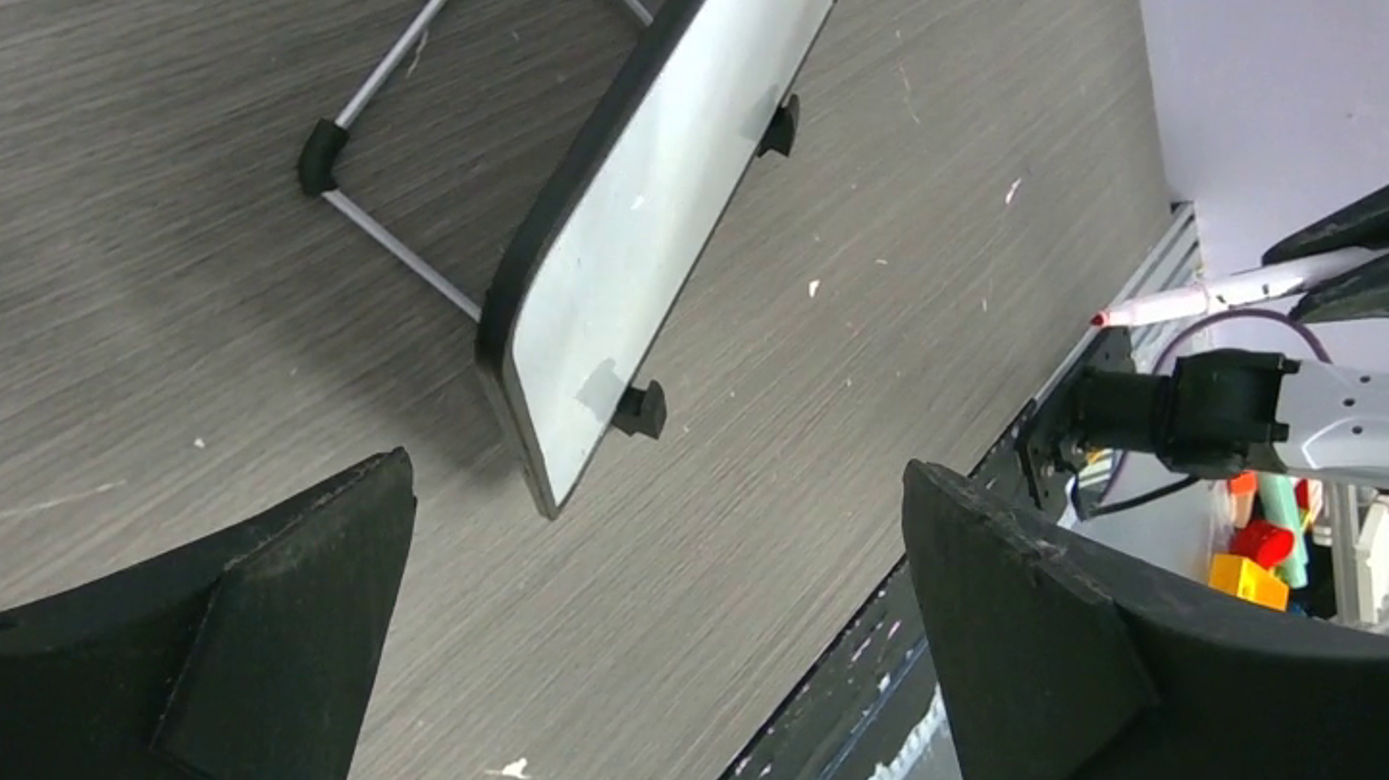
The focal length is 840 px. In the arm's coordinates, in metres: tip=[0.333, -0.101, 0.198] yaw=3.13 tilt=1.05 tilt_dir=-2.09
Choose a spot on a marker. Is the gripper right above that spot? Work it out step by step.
Marker: at (1266, 284)
Where the gripper would land: (322, 417)
Gap right in the picture ~ 0.187 m
Gap up in the picture ~ 0.041 m
Picture right, in the arm's axes = (cos(yaw), sin(yaw)) = (cos(3.13), sin(3.13)) = (-1.000, 0.012)
Picture up, in the arm's axes = (-sin(yaw), cos(yaw)) = (-0.012, -1.000)
Move = gap right * picture right + gap up * picture up = 0.187 * (-1.000, 0.012) + 0.041 * (-0.012, -1.000) = (-0.187, -0.039) m
New position = tip + move = (0.333, -0.101) + (-0.187, -0.039) = (0.146, -0.140) m
Distance to move = sqrt((-0.187)**2 + (-0.039)**2) = 0.191 m
Lined up (within 0.02 m)? 0.191 >= 0.02, so no
